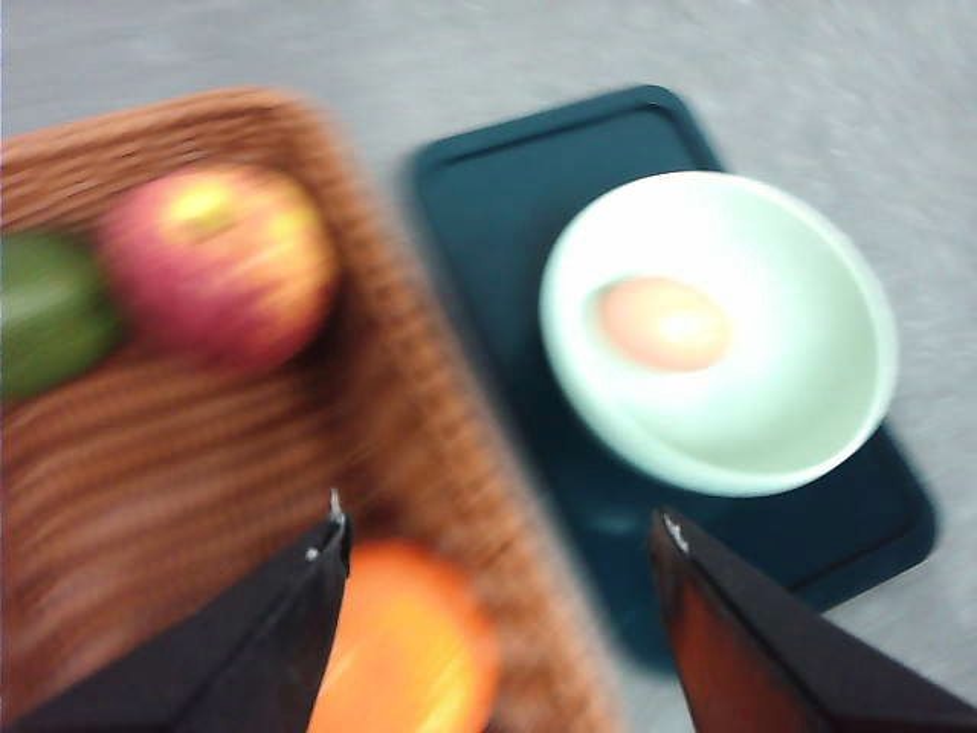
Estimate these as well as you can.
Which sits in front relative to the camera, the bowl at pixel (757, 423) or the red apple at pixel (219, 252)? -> the red apple
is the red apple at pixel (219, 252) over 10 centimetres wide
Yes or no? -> no
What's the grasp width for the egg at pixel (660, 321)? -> 4.3 centimetres
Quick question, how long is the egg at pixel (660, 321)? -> 6.7 centimetres
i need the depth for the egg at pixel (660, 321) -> 32.3 centimetres
